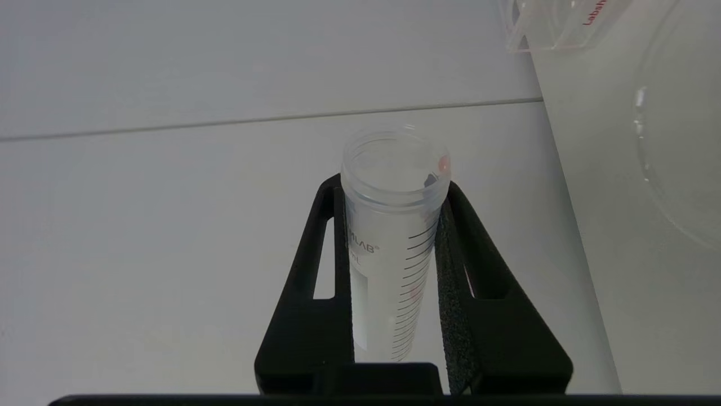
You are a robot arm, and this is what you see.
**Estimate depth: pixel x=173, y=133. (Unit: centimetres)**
43.2 centimetres

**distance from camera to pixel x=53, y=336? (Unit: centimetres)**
37.8 centimetres

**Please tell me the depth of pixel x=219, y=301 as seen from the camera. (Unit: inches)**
14.7 inches

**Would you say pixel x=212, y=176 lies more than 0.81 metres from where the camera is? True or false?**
false

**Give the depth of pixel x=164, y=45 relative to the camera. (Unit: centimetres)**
46.9 centimetres

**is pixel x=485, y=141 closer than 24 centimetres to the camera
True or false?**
false

